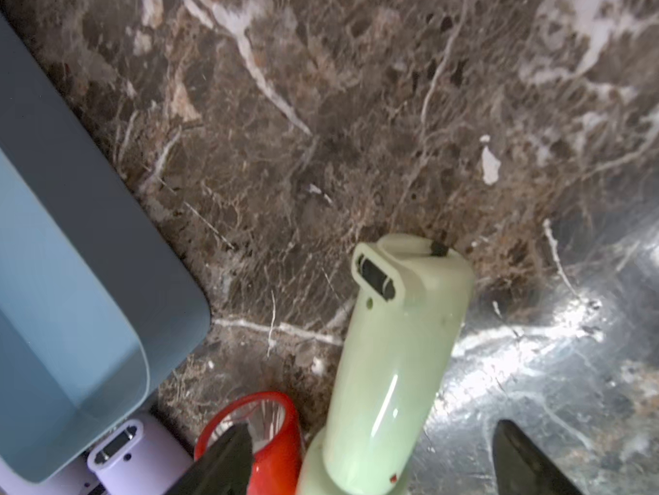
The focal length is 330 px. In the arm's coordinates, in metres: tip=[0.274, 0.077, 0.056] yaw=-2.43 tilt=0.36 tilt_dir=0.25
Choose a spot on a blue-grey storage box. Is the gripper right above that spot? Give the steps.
Blue-grey storage box: pixel (57, 307)
Spot straight below the gripper: (386, 407)
Error right in the picture ~ -0.227 m
Error up in the picture ~ -0.017 m (measured parallel to the ground, though from here the point appears above the landing spot)
Picture right, in the arm's axes = (cos(yaw), sin(yaw)) = (cos(-2.43), sin(-2.43)) = (-0.757, -0.653)
Picture up, in the arm's axes = (-sin(yaw), cos(yaw)) = (0.653, -0.757)
Move = error right * picture right + error up * picture up = -0.227 * (-0.757, -0.653) + (-0.017) * (0.653, -0.757) = (0.161, 0.161) m
Target = tip + move = (0.274, 0.077) + (0.161, 0.161) = (0.435, 0.238) m
Distance to move = sqrt(0.161**2 + 0.161**2) = 0.228 m
Lined up (within 0.02 m)? 0.228 >= 0.02, so no
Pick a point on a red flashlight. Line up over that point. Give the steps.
Red flashlight: pixel (264, 410)
Spot straight below the gripper: (386, 407)
Error right in the picture ~ -0.074 m
Error up in the picture ~ -0.047 m
Picture right, in the arm's axes = (cos(yaw), sin(yaw)) = (cos(-2.43), sin(-2.43)) = (-0.757, -0.653)
Picture up, in the arm's axes = (-sin(yaw), cos(yaw)) = (0.653, -0.757)
Move = error right * picture right + error up * picture up = -0.074 * (-0.757, -0.653) + (-0.047) * (0.653, -0.757) = (0.025, 0.084) m
Target = tip + move = (0.274, 0.077) + (0.025, 0.084) = (0.299, 0.161) m
Distance to move = sqrt(0.025**2 + 0.084**2) = 0.088 m
Lined up to begin with (within 0.02 m)? 0.088 >= 0.02, so no
